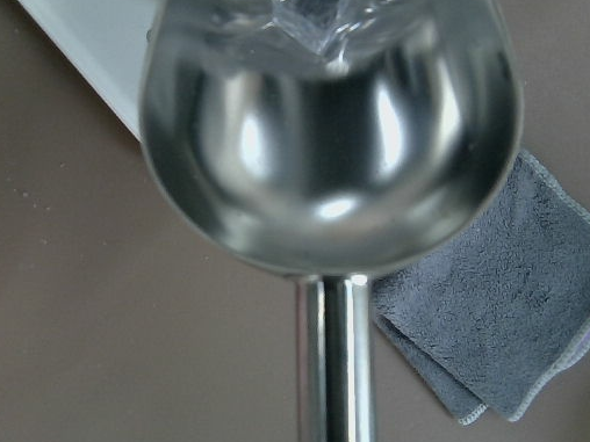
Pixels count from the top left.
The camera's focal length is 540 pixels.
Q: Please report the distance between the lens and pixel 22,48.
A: 271 millimetres
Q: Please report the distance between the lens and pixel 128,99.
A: 275 millimetres
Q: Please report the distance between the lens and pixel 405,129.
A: 146 millimetres
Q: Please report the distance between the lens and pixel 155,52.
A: 152 millimetres
